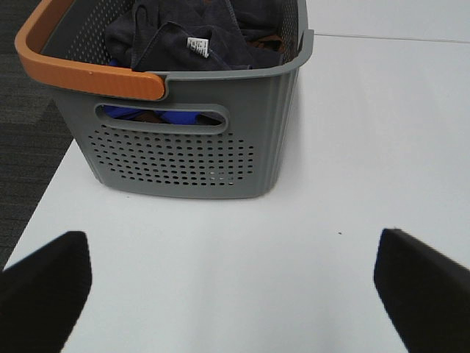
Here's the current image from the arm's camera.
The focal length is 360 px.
For the grey perforated basket located at (184,158) versus the orange handle located at (81,70) in the camera frame, the vertical direction is down.
Since the orange handle located at (81,70) won't move, the grey perforated basket located at (184,158) must go to the left in the image to meet it.
